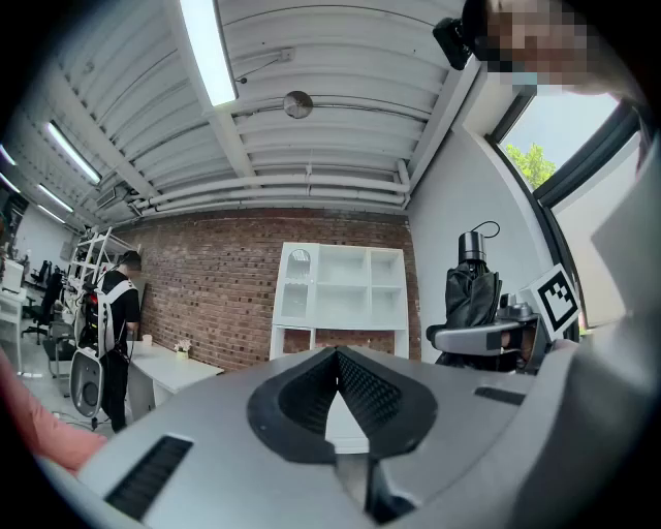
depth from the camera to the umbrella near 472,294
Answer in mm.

162 millimetres

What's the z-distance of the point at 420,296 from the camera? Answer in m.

1.445 metres

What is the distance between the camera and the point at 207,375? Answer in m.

0.915 metres

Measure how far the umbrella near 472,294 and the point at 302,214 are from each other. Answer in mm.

1770 millimetres

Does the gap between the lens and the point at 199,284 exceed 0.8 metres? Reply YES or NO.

YES

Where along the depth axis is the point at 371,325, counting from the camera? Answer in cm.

104.9 centimetres

